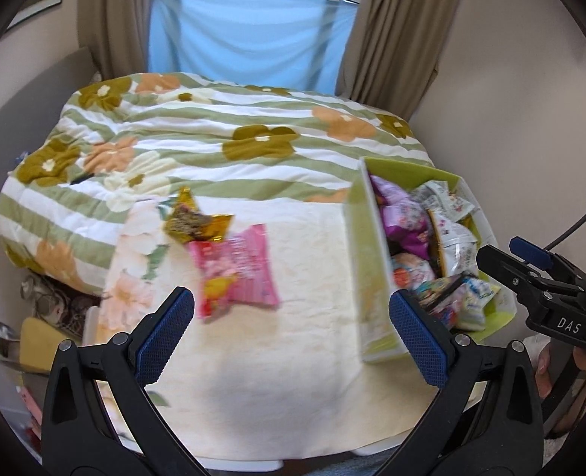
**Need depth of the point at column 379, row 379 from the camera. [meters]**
Approx. 0.288 meters

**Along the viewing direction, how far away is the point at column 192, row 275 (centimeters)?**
Approx. 32.9 centimeters

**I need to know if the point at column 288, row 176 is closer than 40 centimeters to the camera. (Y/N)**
N

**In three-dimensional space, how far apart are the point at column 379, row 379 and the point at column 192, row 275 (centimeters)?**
Approx. 32.7 centimeters

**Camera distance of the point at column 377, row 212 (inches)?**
Approx. 11.5 inches

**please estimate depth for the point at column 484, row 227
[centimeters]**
Approx. 32.4 centimeters

